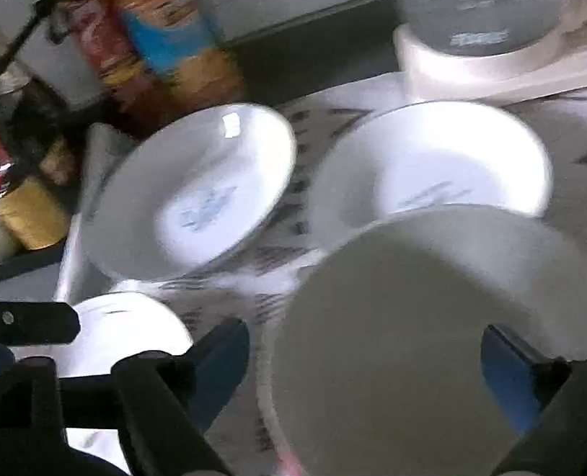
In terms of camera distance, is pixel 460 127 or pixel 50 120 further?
pixel 50 120

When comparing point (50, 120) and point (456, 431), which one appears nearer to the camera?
point (456, 431)

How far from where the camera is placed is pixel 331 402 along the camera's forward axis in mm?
265

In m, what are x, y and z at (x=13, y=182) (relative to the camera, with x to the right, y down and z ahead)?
(-0.273, -0.049, 0.467)

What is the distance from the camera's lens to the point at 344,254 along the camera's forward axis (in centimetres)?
27.1

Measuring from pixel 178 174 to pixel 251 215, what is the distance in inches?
4.56

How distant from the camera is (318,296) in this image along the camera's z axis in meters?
0.267

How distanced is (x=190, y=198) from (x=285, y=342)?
0.293m

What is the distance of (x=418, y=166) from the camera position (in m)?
0.425

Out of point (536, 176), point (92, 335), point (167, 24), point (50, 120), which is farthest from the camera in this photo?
point (50, 120)

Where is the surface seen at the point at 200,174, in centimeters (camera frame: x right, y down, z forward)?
(-9.5, -6.3, 53.2)

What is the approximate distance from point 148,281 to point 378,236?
23.7 centimetres

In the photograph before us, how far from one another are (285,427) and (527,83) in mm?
347

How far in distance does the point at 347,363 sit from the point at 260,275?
6.39 inches

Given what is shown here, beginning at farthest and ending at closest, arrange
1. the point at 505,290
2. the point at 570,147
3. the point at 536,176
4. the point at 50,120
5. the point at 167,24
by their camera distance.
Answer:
the point at 50,120
the point at 167,24
the point at 570,147
the point at 536,176
the point at 505,290

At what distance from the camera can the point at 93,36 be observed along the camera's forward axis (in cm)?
51.4

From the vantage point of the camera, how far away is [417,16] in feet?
1.374

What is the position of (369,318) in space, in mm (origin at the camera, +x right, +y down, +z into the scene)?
(40, 43, 282)

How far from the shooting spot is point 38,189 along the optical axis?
0.480 meters

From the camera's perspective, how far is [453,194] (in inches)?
15.68

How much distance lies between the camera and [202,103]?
552mm

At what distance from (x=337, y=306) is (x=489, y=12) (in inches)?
10.51

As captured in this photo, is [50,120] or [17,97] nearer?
[17,97]
